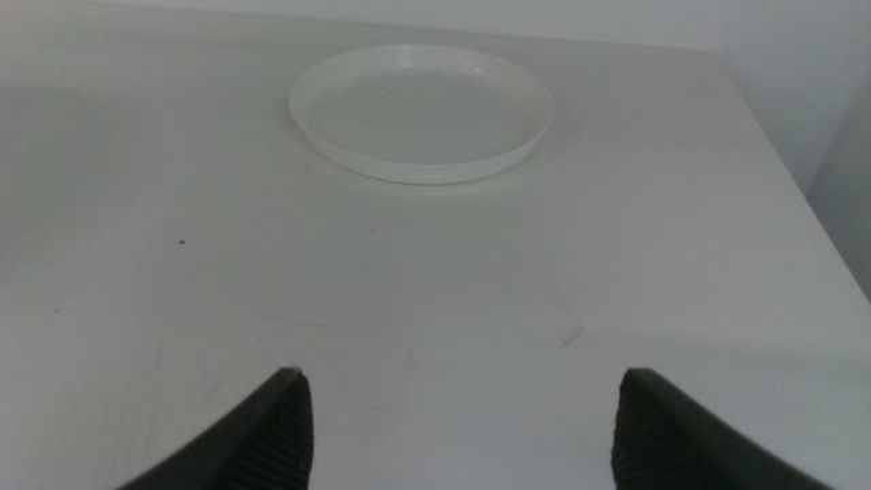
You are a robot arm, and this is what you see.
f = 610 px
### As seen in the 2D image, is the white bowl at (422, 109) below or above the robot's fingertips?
above

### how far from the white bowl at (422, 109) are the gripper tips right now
around 14.6 in

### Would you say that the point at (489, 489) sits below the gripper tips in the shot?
yes

